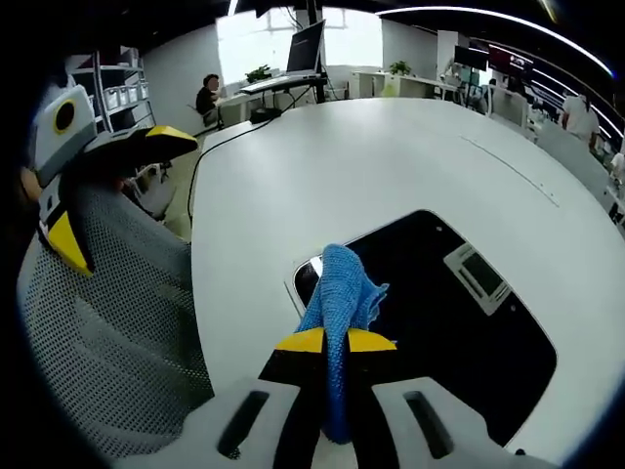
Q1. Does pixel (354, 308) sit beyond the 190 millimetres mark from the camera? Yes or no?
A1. no

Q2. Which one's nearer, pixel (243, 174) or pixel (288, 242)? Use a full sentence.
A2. Pixel (243, 174) and pixel (288, 242) differ in depth, and the closer of them is pixel (288, 242).

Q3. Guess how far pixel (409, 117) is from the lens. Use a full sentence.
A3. In this image, the depth of pixel (409, 117) is roughly 472 millimetres.

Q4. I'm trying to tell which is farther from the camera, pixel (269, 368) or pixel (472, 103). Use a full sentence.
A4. For pixel (269, 368) versus pixel (472, 103), the deeper object is pixel (472, 103).

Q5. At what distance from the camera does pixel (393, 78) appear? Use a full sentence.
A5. The distance from the camera to pixel (393, 78) is 2674 millimetres.

